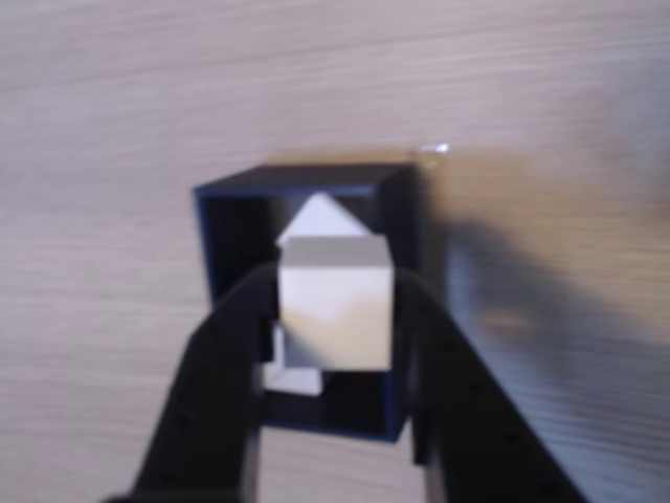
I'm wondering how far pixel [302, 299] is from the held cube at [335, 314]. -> My estimate is 0.9 cm.
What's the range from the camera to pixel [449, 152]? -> Roughly 16.1 cm from the viewpoint.
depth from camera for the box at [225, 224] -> 15.9 cm from the camera.
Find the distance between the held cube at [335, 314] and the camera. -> That's 11.5 cm.
